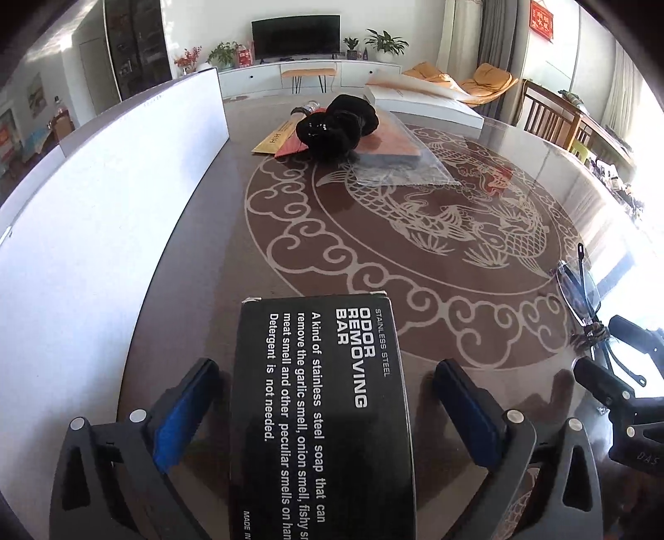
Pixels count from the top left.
Which is closer: the point at 155,413, the point at 217,108?
A) the point at 155,413 B) the point at 217,108
Answer: A)
What is the depth separation between the round table at pixel 290,258 and the flat wrapped packet at pixel 398,158, the farther of the two?
A) 57 mm B) 113 mm
Answer: A)
Give me the depth of the white flat box at pixel 431,106.
A) 316 mm B) 598 mm
Answer: A)
How far into the scene is the point at 412,173, counting from the camera?
A) 44 mm B) 95 mm C) 204 mm D) 437 mm
Answer: C)
Estimate the real-world distance between the flat wrapped packet at pixel 398,158 and the round table at pixel 290,258.
A) 148 mm B) 33 mm C) 70 mm
Answer: A)
From the camera's point of view, is the point at 282,317 or the point at 161,264 farther away?
A) the point at 282,317 B) the point at 161,264
Answer: B)
